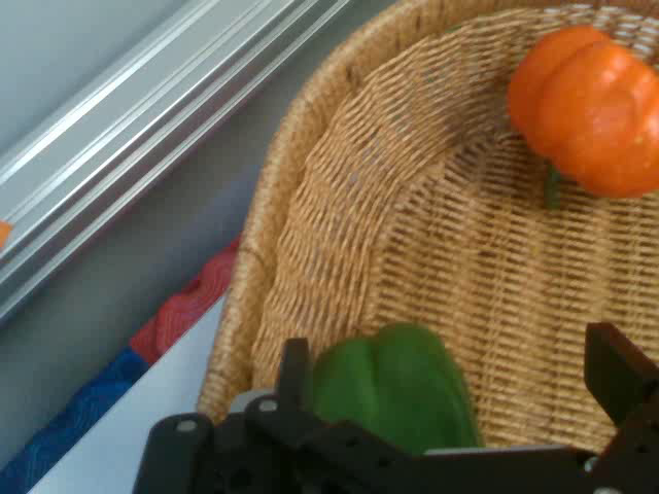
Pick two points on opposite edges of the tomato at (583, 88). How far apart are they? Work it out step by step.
Real size: about 6.8 cm
Edge pixels: (583, 26), (583, 186)
Apparent size = 186 - 26 = 160 px
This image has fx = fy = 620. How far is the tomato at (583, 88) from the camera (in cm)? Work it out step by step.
Distance from the camera = focal length * real size / apparent size = 620 * 6.8 / 160 = 26.4 cm
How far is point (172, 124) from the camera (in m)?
0.454
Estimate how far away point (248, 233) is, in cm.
23.9
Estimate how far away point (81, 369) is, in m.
0.658
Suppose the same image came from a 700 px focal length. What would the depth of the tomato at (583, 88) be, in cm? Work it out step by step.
Distance from the camera = focal length * real size / apparent size = 700 * 6.8 / 160 = 29.8 cm
